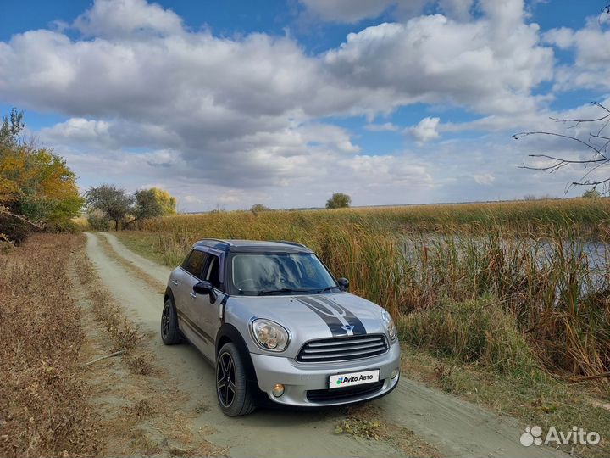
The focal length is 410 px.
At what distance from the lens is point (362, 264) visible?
8.75 metres

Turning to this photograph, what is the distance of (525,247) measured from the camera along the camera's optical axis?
7090 mm

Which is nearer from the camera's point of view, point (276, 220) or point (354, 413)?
point (354, 413)

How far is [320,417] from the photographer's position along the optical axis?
406cm

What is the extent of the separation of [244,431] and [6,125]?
27203 mm

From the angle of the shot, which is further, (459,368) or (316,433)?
(459,368)

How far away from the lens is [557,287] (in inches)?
247

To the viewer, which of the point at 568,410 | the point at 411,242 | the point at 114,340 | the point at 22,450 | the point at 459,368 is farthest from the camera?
the point at 411,242

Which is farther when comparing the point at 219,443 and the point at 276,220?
the point at 276,220

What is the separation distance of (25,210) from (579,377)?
3048 centimetres

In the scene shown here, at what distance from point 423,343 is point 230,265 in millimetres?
3425

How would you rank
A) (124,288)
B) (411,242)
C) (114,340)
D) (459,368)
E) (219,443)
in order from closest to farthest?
1. (219,443)
2. (459,368)
3. (114,340)
4. (411,242)
5. (124,288)

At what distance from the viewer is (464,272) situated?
757 cm

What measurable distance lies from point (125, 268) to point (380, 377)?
1442 centimetres

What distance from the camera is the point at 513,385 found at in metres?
4.99

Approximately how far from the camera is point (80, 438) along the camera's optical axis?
3.21m

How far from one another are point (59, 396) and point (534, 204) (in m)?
16.8

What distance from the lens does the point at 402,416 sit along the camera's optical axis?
13.8 feet

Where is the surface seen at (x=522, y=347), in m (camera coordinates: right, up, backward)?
(2.95, -1.60, -5.62)

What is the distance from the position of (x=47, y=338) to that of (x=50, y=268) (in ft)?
24.2

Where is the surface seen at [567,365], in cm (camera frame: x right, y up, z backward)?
(359, -186, -567)

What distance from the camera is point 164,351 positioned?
20.5 ft

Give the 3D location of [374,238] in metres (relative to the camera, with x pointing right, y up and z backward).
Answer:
(1.51, -0.21, -9.03)
